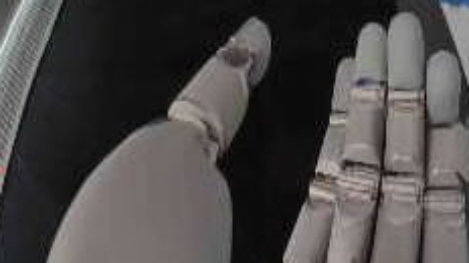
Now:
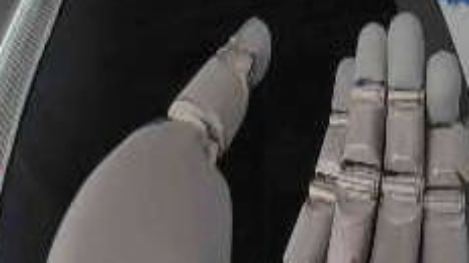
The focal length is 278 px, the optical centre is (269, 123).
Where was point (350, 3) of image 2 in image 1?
[351, 2]
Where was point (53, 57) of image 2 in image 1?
[53, 58]
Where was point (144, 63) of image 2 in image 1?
[144, 64]
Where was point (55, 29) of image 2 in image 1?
[55, 29]
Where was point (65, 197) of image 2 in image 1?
[66, 198]
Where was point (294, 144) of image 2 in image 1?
[294, 145]
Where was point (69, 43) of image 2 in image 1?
[70, 44]
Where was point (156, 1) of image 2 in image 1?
[156, 1]
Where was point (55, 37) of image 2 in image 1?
[55, 37]
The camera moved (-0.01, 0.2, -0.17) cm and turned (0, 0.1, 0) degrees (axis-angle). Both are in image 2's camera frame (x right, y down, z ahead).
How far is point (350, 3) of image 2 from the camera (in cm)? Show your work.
In image 1: (351, 2)
Lens distortion: too large to triangulate
Depth ≈ 78.8 cm
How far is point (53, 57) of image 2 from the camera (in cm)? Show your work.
In image 1: (53, 58)
Lens distortion: too large to triangulate
Depth ≈ 123.4 cm
